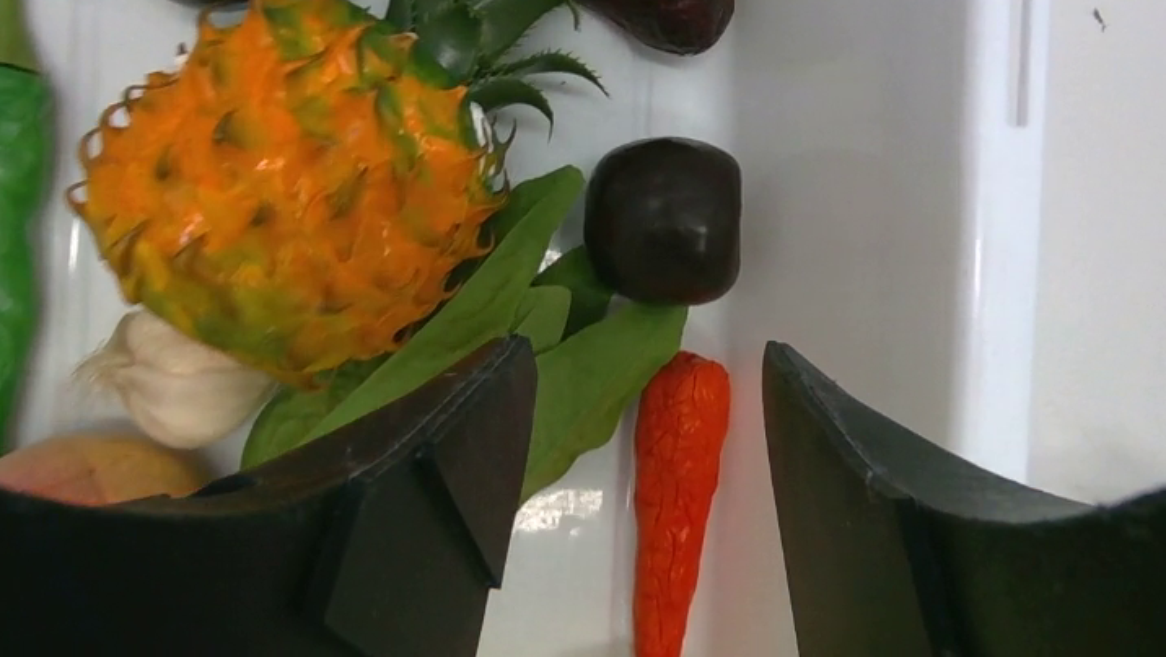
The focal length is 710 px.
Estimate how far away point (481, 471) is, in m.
0.11
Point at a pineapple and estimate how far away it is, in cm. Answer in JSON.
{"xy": [290, 191], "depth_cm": 16.7}
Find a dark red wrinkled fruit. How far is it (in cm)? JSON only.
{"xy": [675, 12], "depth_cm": 25.4}
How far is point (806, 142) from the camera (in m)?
0.24
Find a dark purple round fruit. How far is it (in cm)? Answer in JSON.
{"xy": [665, 191], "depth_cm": 24.1}
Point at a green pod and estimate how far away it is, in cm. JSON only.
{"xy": [8, 93], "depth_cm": 21.5}
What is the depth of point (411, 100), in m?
0.18
